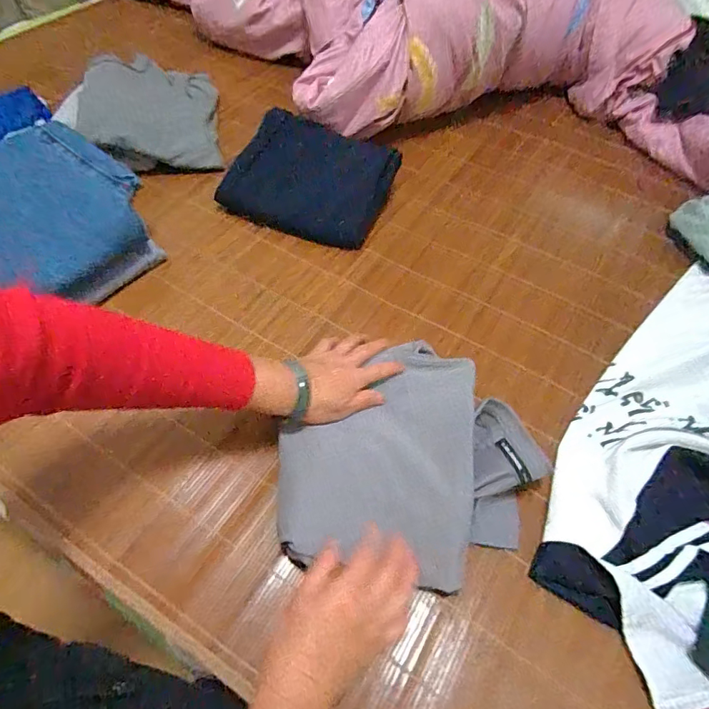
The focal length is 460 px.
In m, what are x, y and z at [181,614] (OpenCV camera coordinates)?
(-0.159, 0.239, 0.425)

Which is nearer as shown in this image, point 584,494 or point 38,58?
point 584,494

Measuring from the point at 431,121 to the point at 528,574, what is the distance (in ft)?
2.615

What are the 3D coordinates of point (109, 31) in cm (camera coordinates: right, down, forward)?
(-55.2, -73.0, 104.2)

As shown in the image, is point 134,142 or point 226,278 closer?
point 226,278

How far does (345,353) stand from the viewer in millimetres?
536

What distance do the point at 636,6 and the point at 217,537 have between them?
106.1cm

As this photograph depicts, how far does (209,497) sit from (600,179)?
2.591ft

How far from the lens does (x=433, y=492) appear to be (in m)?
0.467

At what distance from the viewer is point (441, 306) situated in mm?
630

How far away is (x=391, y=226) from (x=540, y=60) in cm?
46.7

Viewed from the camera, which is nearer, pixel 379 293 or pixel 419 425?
pixel 419 425

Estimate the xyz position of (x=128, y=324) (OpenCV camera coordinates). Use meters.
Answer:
(-0.173, -0.023, 0.353)

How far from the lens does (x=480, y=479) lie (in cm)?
46.6

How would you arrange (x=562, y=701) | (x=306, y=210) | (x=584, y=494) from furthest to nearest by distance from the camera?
(x=306, y=210)
(x=584, y=494)
(x=562, y=701)

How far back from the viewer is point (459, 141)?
848 mm

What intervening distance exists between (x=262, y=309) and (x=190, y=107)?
459 millimetres

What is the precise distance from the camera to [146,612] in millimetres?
425

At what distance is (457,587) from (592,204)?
640 mm

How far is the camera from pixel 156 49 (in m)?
1.016

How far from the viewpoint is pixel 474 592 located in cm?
43.7

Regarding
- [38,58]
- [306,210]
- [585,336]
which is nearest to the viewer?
[585,336]

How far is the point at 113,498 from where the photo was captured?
0.478 meters
